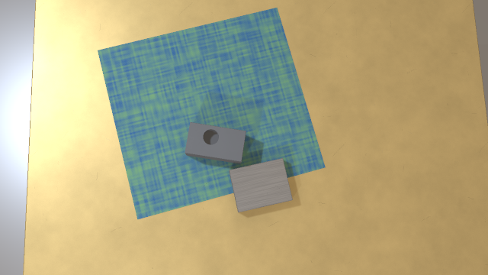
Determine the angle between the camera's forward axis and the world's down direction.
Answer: about 9°
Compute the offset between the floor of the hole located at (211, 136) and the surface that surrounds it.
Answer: about 0.012m
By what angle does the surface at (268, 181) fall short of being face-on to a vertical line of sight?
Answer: about 0°
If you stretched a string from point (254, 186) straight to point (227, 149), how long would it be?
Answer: about 0.067m
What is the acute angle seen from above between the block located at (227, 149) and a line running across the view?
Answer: about 9°
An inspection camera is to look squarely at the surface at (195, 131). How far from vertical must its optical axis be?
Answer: about 0°
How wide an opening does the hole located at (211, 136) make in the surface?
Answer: about 0.022m
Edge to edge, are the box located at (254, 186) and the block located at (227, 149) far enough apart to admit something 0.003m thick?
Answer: yes
